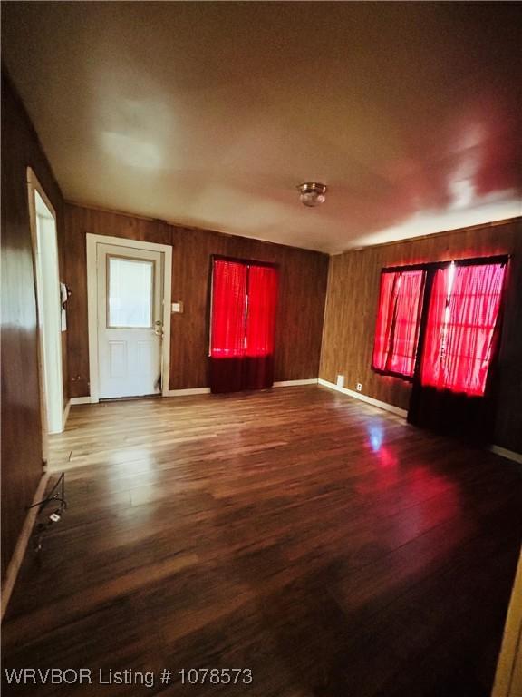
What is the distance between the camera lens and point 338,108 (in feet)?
5.05

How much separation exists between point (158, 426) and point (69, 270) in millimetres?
2178

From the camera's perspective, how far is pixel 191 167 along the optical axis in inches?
89.7

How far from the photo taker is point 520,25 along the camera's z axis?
1.05 metres

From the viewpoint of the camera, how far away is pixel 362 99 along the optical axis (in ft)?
4.81

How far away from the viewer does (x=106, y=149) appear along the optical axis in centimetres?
211

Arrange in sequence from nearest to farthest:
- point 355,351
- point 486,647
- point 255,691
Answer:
point 255,691 → point 486,647 → point 355,351

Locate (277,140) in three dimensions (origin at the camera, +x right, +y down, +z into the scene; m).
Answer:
(0.11, -1.33, 1.86)

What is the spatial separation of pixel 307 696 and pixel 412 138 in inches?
106

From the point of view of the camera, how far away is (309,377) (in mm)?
5641

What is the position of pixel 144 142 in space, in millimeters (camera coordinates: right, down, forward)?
(-792, -1396, 1976)

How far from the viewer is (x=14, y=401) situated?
4.93 ft

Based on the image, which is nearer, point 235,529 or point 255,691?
point 255,691

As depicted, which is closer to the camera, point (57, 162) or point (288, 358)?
point (57, 162)

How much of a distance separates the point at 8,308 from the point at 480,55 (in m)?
2.36

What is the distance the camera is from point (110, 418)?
337 centimetres

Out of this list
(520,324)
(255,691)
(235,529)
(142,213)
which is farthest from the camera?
(142,213)

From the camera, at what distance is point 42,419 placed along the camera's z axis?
2.16 metres

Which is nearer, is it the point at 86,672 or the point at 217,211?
the point at 86,672

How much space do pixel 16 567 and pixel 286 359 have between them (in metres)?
4.33

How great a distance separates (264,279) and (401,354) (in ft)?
7.63

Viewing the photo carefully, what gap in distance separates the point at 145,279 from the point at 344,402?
11.4 ft

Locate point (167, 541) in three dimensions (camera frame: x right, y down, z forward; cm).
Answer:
(-54, 111, 167)
